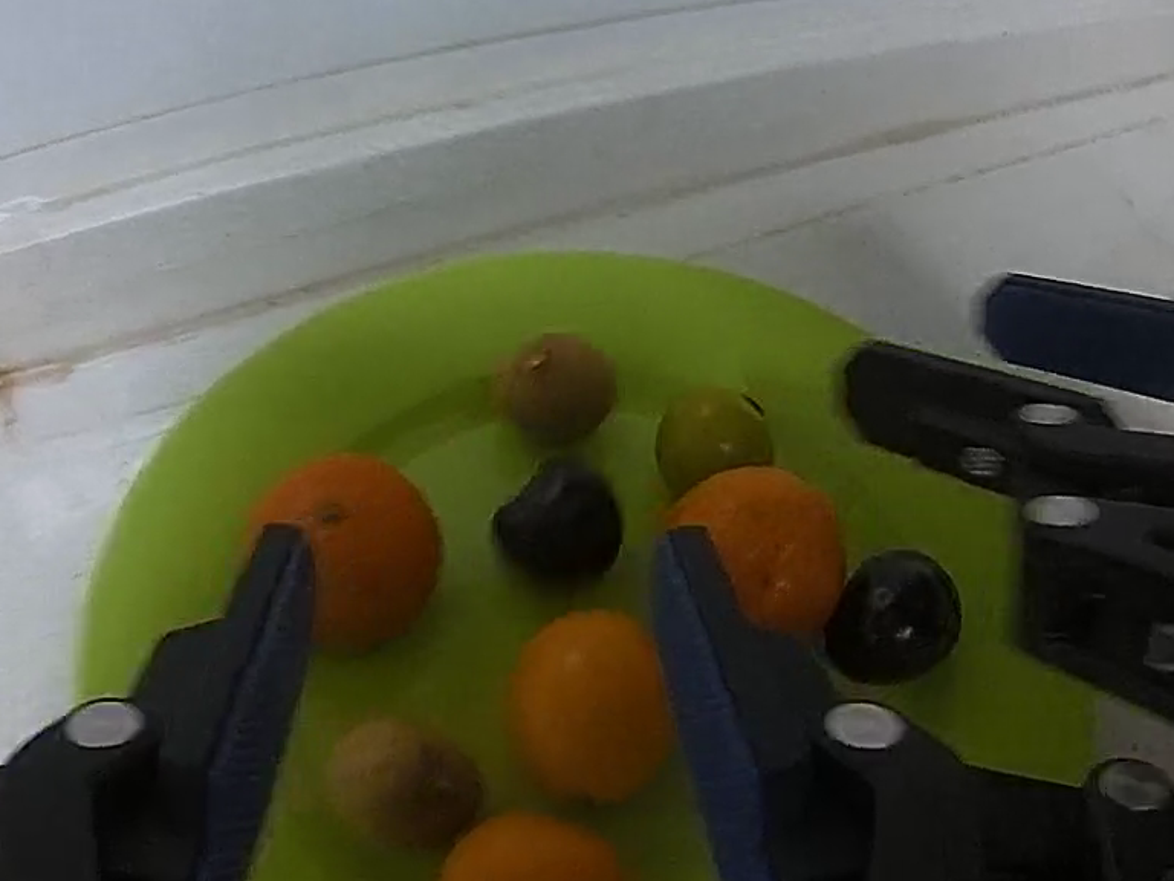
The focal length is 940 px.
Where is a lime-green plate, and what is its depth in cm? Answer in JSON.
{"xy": [220, 497], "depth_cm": 20.5}
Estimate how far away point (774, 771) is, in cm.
7.3
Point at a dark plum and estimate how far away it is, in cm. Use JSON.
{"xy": [557, 520], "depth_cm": 19.1}
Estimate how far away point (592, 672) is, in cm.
15.9
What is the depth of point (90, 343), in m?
0.256
